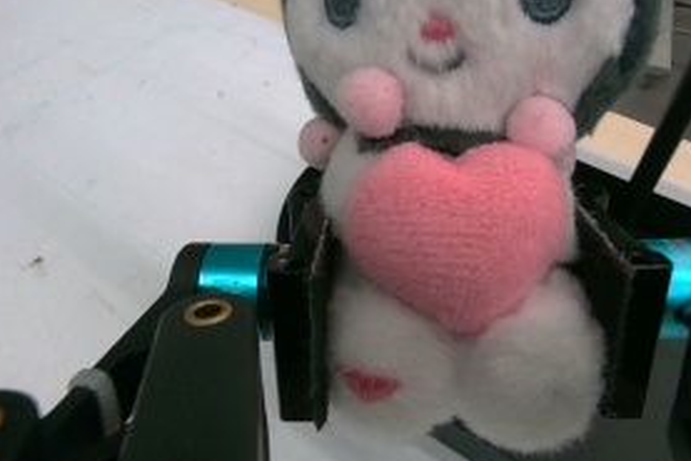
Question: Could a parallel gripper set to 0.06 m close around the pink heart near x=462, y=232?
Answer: Yep

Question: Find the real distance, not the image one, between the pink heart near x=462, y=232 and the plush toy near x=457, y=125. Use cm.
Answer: 1.7

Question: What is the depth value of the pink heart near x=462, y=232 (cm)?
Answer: 7.2

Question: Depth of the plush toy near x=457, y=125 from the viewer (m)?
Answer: 0.079

